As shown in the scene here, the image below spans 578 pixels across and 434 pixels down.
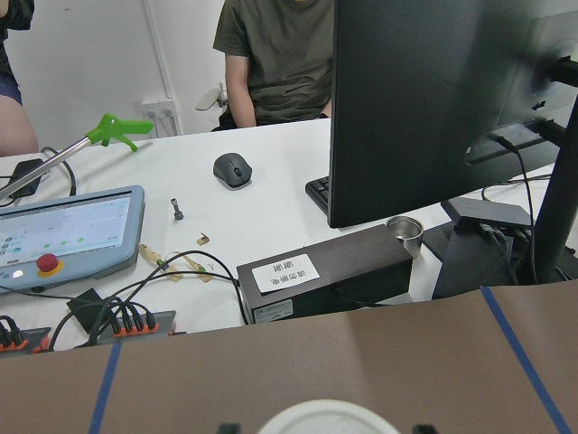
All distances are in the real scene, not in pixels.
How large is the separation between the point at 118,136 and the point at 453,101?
741 mm

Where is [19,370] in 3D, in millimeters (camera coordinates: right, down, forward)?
(-277, 158, 425)

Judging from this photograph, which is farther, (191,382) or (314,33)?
(314,33)

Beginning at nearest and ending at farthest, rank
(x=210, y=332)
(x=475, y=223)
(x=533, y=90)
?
(x=210, y=332) < (x=533, y=90) < (x=475, y=223)

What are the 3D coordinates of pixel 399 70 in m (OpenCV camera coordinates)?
(0.104, -0.138, 0.398)

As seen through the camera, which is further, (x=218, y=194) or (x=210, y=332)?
(x=218, y=194)

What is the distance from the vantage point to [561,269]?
1.896 feet

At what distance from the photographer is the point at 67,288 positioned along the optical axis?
64.7 centimetres

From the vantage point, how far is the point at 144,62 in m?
2.110

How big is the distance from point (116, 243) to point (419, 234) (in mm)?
480

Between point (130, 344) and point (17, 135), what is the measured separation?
0.942 metres

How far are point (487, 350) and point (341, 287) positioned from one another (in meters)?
0.190

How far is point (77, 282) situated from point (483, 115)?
62.4cm

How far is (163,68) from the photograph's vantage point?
2.128 meters

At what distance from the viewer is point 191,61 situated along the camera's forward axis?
84.31 inches

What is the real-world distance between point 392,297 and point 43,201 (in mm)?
667

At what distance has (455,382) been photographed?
0.381 m

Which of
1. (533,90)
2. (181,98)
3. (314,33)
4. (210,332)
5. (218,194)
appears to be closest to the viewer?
(210,332)

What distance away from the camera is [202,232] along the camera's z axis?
74.0cm

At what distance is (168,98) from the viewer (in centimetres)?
222.3

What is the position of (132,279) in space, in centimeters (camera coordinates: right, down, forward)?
(-25.0, 10.2, 66.3)

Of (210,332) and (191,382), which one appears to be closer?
(191,382)

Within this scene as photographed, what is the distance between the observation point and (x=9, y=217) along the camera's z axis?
2.538 ft
